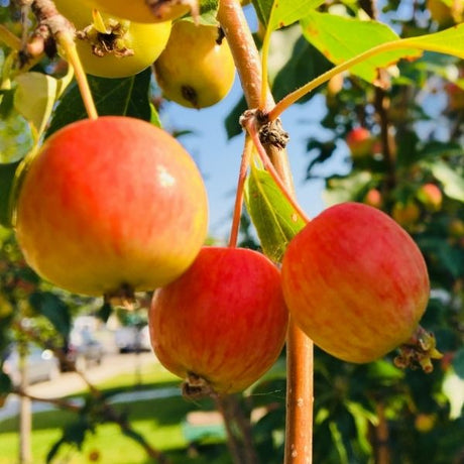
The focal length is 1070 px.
Question: Depth of the green leaf at 353,41 minus depth of the crabapple at 354,281? I need it in centimeters.
Answer: 10.2 centimetres

Question: In this photo, does pixel 95,256 lie less than 30 centimetres from the point the shot was taken from?
Answer: yes

Question: What is the depth value of pixel 304,365? I need it in centimeters.
Answer: 24.3 centimetres

Question: How far does the camera sit from pixel 128,101? I need it in centimeters.
Answer: 29.1 centimetres

Question: So how far is the green leaf at 353,41 from the crabapple at 354,281? I need it in centimeters.
Answer: 12.3 centimetres

Question: How far is pixel 345,311 from me, looking through this camera? I need it in centimeters.
Answer: 21.8 centimetres

